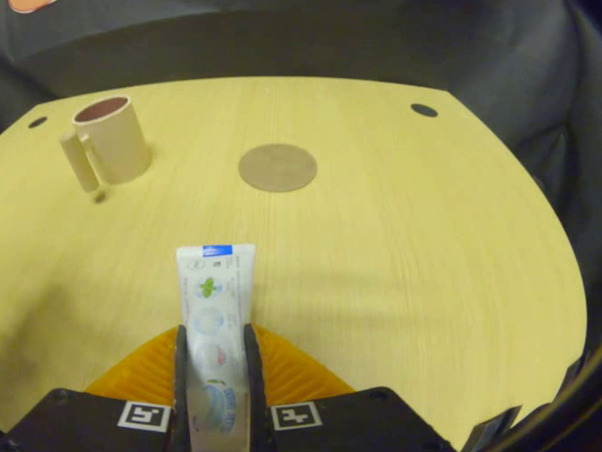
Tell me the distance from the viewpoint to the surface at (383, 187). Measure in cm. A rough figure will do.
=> 31 centimeters.
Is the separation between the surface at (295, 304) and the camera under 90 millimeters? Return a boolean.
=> False
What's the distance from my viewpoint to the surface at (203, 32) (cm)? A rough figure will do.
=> 43 centimeters.
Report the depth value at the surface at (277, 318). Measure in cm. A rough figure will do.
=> 21 centimeters.
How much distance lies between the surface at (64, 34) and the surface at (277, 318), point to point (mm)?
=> 788 millimeters.
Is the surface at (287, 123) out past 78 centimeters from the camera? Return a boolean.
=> False
